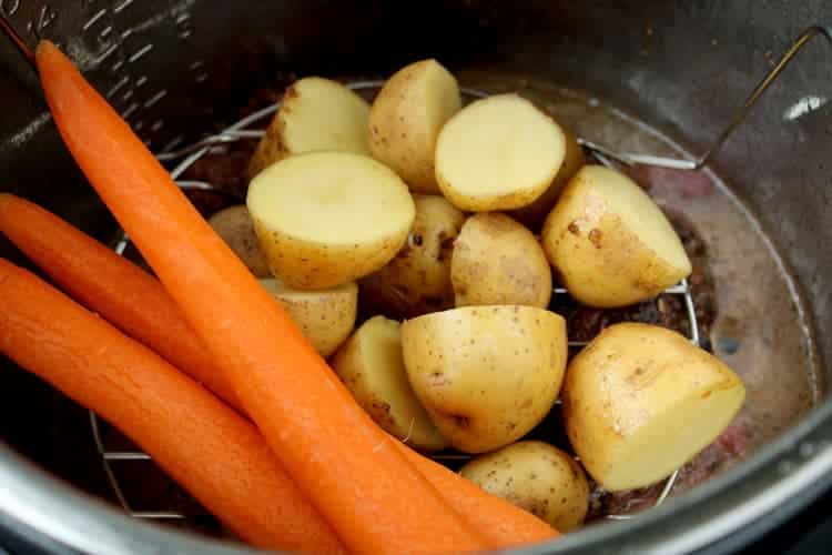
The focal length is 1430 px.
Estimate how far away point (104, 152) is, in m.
0.40
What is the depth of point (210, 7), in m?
0.49
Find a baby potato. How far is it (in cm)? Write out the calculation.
Location: (645, 403)
Edge pixels: (569, 434), (731, 372)
Apparent size = √((731 − 569)² + (434 − 372)²) = 173 px
True size ≈ 4.8 cm
Depth = focal length × true size ÷ apparent size = 1430 × 4.8 ÷ 173 = 39.7 cm
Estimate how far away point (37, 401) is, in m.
0.46
